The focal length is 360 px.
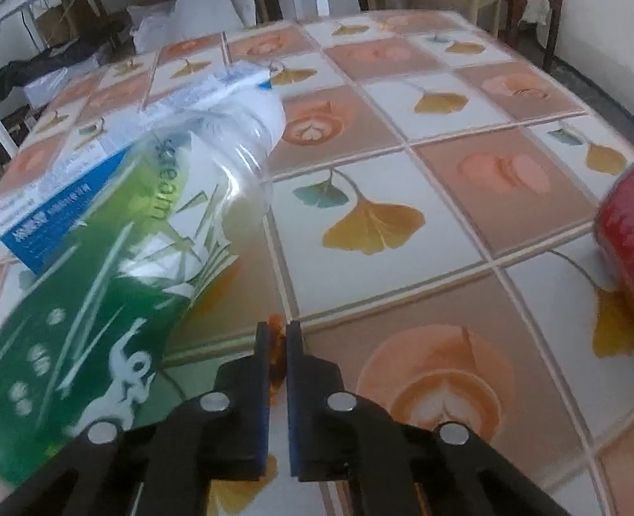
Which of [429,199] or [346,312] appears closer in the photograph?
[346,312]

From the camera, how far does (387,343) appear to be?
0.459ft

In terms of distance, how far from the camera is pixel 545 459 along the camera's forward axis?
0.100m

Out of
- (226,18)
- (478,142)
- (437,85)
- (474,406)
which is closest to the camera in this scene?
(474,406)

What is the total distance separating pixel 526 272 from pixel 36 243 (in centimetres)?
26.6

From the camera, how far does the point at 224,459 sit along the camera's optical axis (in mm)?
64

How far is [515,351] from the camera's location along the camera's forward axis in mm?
129

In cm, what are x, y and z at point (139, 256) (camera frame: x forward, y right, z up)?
(10.7, -5.7, 0.0)

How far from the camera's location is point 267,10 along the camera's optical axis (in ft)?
4.300

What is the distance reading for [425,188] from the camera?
19.1cm

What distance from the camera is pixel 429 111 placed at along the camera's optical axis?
24.1cm

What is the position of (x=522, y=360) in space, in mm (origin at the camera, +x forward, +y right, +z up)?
(127, 85, -42)

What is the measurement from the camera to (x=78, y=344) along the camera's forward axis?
86mm

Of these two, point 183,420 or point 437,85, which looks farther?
point 437,85

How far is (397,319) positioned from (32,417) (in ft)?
0.448

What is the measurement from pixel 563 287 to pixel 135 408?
0.185 metres

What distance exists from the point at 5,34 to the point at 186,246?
1.979m

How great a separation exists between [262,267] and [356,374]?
68 millimetres

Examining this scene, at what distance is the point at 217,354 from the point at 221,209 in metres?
0.061

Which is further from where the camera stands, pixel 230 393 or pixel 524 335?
pixel 524 335

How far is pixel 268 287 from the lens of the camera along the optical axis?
0.162 meters

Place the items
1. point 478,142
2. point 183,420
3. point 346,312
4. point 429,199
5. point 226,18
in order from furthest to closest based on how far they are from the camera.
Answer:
point 226,18, point 478,142, point 429,199, point 346,312, point 183,420

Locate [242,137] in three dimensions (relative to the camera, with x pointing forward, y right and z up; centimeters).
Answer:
(14.4, -3.1, 5.1)
